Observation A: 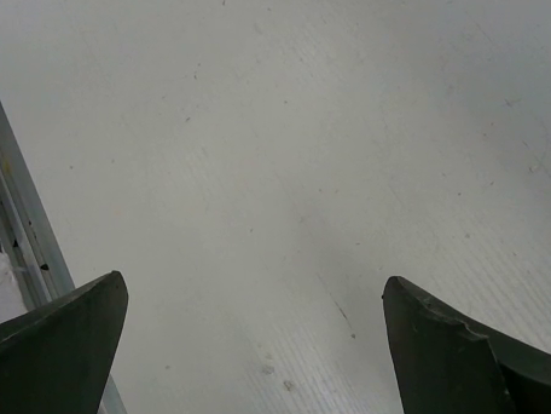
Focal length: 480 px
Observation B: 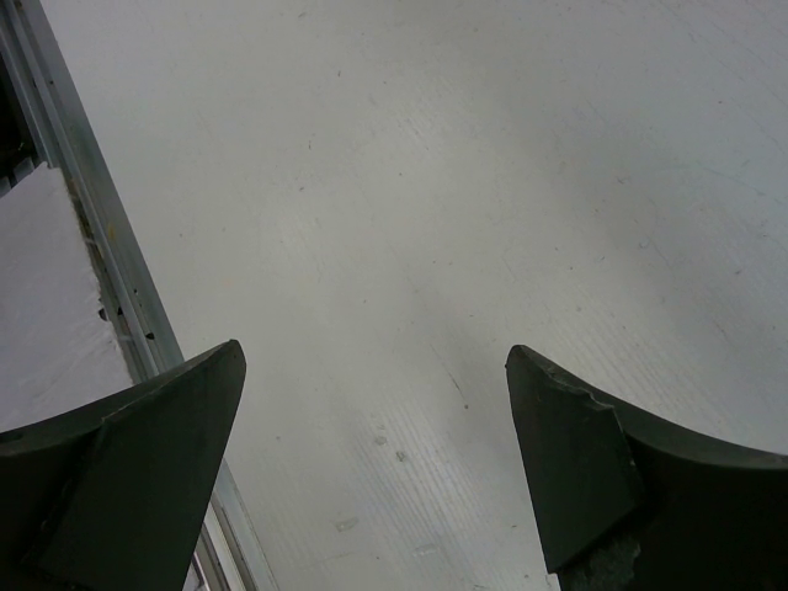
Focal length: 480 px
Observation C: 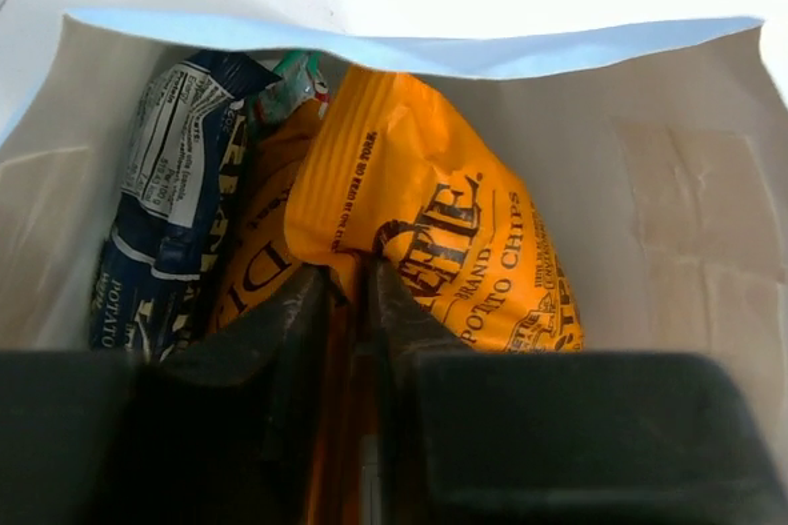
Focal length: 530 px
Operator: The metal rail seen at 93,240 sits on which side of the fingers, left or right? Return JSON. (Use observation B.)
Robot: {"value": "left"}
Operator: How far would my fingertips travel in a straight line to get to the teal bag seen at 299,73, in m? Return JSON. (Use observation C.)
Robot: {"value_m": 0.108}
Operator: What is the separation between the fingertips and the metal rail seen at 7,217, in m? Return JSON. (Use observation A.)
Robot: {"value_m": 0.311}
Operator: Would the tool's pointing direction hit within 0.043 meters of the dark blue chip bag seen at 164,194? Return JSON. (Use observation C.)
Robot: {"value": false}
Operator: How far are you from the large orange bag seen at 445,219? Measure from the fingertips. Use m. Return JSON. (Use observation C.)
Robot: {"value_m": 0.036}
